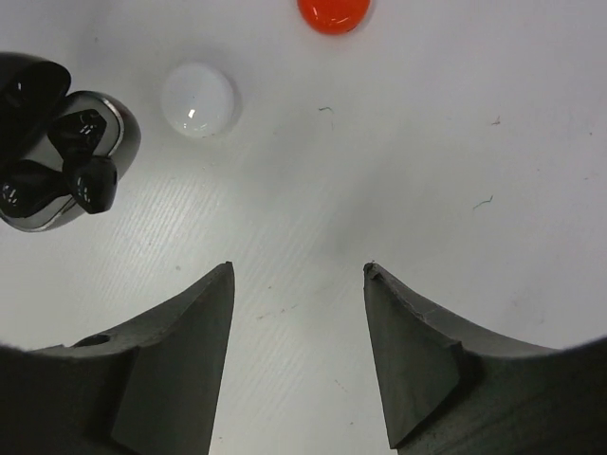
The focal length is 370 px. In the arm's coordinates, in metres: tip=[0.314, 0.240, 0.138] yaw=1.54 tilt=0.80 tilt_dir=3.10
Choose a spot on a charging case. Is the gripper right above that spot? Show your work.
Charging case: at (38, 216)
Going straight down, the gripper lands at: (297, 237)
Gap right in the image ≈ -0.076 m
Gap up in the image ≈ 0.024 m
Image right, in the arm's axes = (cos(yaw), sin(yaw)) = (cos(1.54), sin(1.54)) = (0.031, 1.000)
Image up, in the arm's axes = (-sin(yaw), cos(yaw)) = (-1.000, 0.031)
Move = gap right * image right + gap up * image up = -0.076 * (0.031, 1.000) + 0.024 * (-1.000, 0.031) = (-0.026, -0.075) m
Target = tip + move = (0.314, 0.240) + (-0.026, -0.075) = (0.288, 0.165) m
Distance to move = sqrt((-0.026)^2 + (-0.075)^2) = 0.079 m
Lined up (within 0.02 m)? 0.079 >= 0.02, so no
